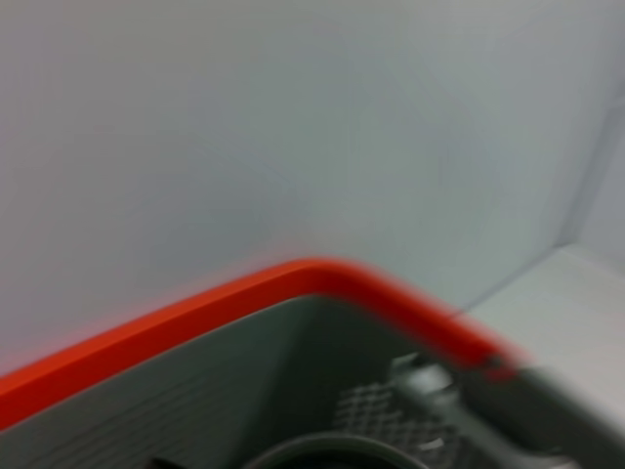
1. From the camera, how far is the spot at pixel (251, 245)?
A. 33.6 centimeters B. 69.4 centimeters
A.
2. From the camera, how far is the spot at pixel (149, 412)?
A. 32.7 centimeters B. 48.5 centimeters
A.
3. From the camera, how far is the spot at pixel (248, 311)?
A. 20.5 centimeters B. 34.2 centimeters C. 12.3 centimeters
B.
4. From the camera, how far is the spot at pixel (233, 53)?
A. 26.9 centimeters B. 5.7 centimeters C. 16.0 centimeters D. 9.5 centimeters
A.
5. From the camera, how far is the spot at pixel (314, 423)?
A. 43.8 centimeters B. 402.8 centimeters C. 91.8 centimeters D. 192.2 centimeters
A.
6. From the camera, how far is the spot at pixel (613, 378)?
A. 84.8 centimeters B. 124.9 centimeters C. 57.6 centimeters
C.
